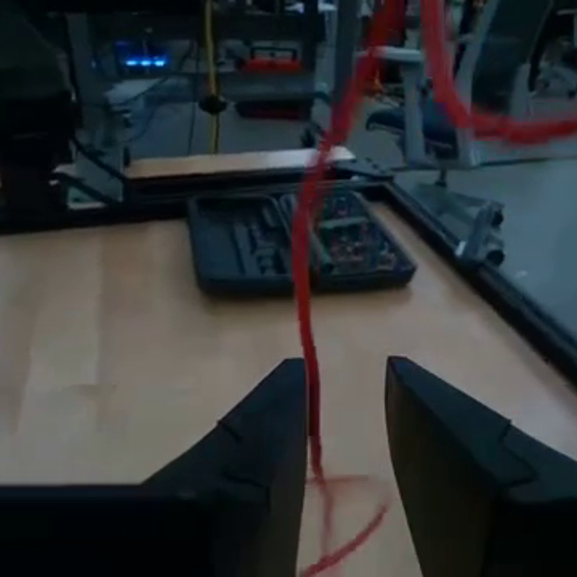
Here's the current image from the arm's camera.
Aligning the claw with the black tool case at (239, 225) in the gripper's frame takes 6 centimeters to the left and 6 centimeters down.
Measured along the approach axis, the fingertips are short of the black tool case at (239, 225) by 39 centimeters.
